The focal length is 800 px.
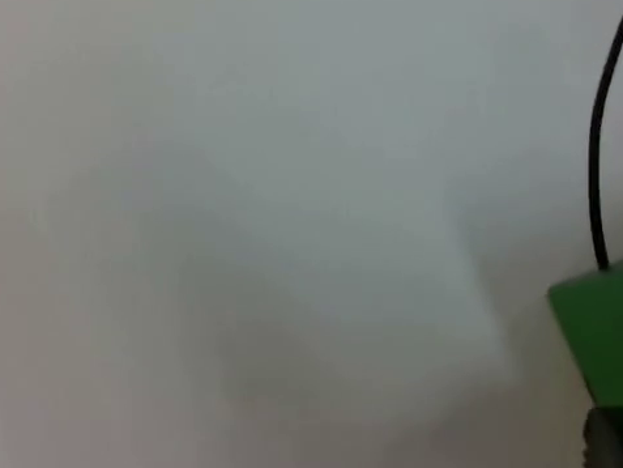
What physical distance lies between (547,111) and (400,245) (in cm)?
4.2

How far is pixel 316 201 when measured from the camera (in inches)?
6.18

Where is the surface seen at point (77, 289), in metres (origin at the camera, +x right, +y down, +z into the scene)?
(-0.043, 0.010, 0.150)

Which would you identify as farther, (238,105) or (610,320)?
(238,105)

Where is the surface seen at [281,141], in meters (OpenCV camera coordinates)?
(-0.006, -0.018, 0.159)

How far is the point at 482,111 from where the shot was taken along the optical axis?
0.537 feet

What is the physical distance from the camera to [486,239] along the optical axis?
15.8cm

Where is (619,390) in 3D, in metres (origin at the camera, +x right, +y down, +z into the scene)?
(0.052, 0.026, 0.134)

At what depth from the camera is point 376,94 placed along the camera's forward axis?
0.535 feet

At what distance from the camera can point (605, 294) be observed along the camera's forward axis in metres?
0.133

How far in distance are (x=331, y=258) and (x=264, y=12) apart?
0.173ft

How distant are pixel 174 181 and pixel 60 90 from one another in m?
0.028

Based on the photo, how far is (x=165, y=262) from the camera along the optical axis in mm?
152

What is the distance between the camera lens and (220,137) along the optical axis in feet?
0.520

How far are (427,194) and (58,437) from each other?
0.271 ft

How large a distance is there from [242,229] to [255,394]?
3.1 cm

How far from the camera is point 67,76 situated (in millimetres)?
159

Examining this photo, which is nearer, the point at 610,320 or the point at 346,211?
the point at 610,320

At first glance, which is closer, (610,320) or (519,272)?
(610,320)

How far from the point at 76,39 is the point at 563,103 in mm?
99

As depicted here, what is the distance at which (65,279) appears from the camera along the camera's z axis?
0.493 feet
